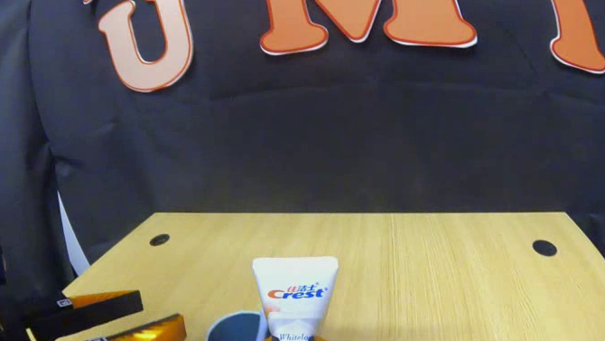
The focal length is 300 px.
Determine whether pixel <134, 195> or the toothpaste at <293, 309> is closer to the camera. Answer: The toothpaste at <293, 309> is the nearer one.
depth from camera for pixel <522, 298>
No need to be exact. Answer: The camera is 0.30 m from pixel <522, 298>.
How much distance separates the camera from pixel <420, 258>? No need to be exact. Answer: Roughly 0.44 m from the viewpoint.
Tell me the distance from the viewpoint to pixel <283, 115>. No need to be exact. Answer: 0.57 m from the camera.
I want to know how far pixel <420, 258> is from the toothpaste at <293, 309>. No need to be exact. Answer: Around 0.38 m, point to point.
